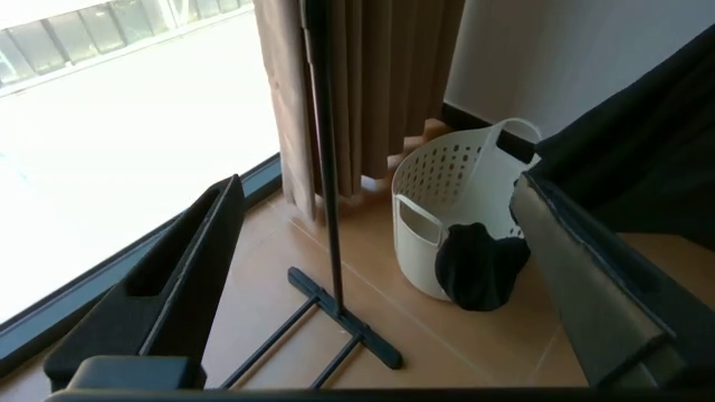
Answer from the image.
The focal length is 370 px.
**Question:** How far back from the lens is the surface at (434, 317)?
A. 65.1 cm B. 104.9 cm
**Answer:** B

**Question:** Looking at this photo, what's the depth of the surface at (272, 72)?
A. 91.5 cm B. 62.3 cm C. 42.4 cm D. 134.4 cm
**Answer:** A

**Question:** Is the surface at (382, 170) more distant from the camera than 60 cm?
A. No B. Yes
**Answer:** B

